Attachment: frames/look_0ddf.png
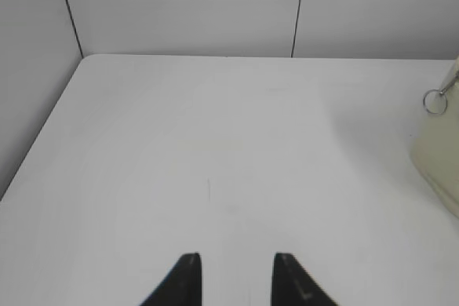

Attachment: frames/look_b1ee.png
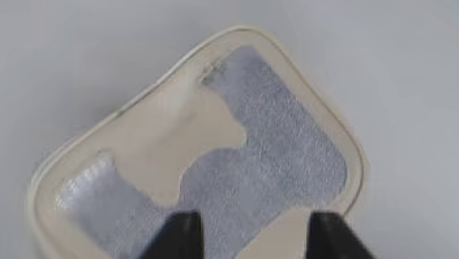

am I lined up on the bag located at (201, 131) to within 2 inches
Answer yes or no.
No.
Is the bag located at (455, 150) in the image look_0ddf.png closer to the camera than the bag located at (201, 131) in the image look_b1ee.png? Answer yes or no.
No.
